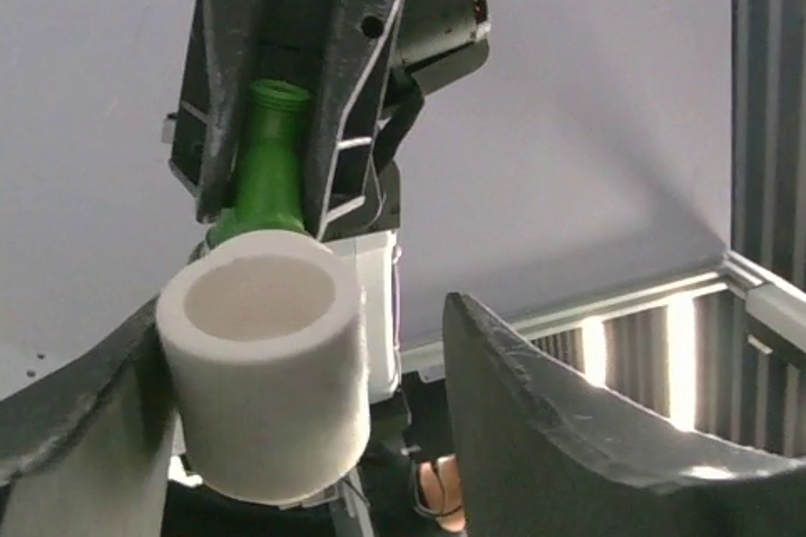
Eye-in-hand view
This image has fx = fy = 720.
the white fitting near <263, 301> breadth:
3 centimeters.
